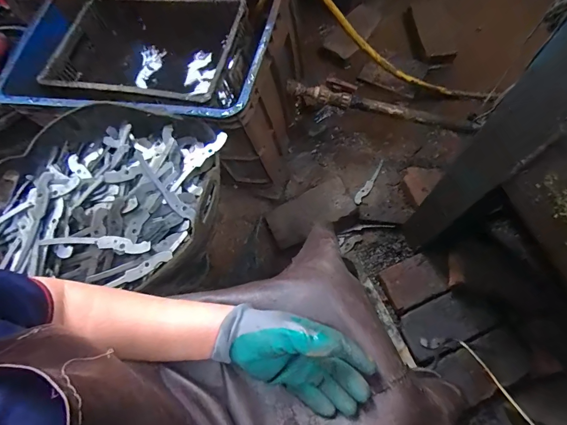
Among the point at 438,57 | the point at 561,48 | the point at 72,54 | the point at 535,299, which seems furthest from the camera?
the point at 438,57

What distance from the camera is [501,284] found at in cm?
76.9

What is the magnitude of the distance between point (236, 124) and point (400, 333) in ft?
2.035

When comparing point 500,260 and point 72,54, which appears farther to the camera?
point 72,54

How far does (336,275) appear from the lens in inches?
17.59

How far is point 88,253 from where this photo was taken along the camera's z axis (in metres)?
0.618

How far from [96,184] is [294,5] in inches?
27.84

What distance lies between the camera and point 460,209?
0.570m

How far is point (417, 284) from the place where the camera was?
827 millimetres

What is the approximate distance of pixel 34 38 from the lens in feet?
3.095

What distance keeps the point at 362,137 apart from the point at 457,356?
26.27 inches

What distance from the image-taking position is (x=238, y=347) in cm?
37.4

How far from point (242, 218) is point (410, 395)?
28.48 inches

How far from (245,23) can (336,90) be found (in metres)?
0.283

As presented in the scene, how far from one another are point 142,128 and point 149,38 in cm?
76.4

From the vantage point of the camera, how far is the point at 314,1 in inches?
37.82

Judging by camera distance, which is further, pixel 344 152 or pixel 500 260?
pixel 344 152

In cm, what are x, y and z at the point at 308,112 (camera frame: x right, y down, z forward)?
(8.6, -32.9, 110.4)

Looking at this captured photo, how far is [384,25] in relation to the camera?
1223 millimetres

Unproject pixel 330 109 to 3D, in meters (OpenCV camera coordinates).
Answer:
(0.156, -0.336, 1.090)

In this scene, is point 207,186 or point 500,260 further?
point 500,260

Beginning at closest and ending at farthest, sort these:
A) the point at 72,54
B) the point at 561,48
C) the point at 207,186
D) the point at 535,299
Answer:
the point at 561,48, the point at 207,186, the point at 535,299, the point at 72,54

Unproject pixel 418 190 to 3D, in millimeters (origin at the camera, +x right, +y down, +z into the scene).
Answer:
(386, -62, 930)
